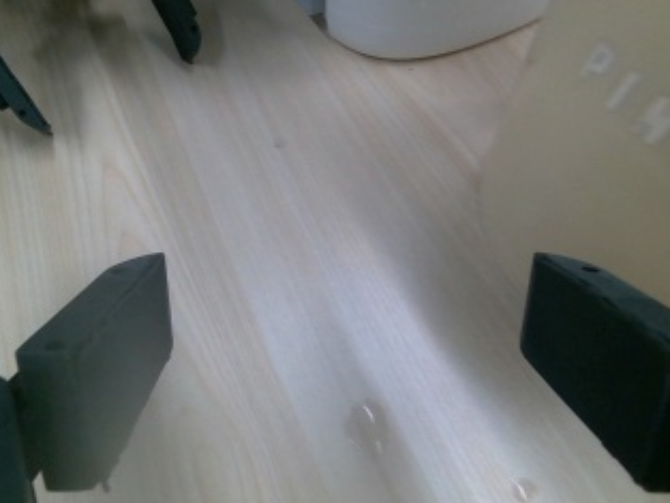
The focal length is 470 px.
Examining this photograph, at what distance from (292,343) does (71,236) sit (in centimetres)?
10.8

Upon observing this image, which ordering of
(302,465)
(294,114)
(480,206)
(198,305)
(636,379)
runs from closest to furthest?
(636,379), (302,465), (198,305), (480,206), (294,114)

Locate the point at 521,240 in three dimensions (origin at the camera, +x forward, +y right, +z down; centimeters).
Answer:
(17.9, 7.0, -0.4)

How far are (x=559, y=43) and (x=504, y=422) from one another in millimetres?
125

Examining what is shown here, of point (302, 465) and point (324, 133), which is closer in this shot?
point (302, 465)

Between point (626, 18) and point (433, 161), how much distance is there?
4.55 inches

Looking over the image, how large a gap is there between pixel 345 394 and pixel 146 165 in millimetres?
138

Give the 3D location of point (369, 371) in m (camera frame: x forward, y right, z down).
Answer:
(0.176, 0.013, 0.045)

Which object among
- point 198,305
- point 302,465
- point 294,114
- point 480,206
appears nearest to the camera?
point 302,465

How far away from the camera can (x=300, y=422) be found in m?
0.17

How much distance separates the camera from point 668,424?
64mm

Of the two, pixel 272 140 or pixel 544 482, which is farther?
pixel 272 140

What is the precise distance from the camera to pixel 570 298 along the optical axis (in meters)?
0.08

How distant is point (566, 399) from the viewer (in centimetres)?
8.3

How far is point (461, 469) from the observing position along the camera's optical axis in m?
0.16

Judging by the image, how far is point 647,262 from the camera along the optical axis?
0.13 m

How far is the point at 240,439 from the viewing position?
16.2 cm

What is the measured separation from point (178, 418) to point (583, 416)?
13.4 cm

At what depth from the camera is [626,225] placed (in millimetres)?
133

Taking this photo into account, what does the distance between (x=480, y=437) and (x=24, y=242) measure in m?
0.20

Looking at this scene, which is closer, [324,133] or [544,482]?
[544,482]

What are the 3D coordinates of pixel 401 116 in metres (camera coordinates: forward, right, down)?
(0.233, 0.032, -0.067)

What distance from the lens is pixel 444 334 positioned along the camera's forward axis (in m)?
0.18
